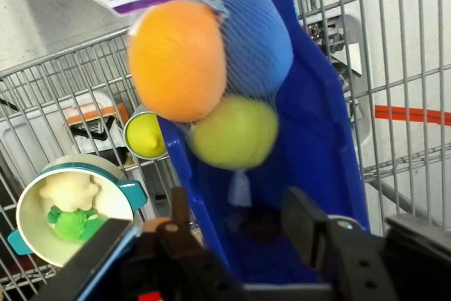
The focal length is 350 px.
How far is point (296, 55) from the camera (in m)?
0.282
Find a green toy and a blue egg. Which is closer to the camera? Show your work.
Green toy: pixel (76, 228), depth ≈ 40.9 cm
Blue egg: pixel (255, 34), depth ≈ 24.2 cm
Comparison: 24.2 < 40.9
Closer to the camera: blue egg
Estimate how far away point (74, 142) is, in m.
0.713
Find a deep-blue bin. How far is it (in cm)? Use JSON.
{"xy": [310, 163], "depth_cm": 34.0}
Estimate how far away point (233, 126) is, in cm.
25.5
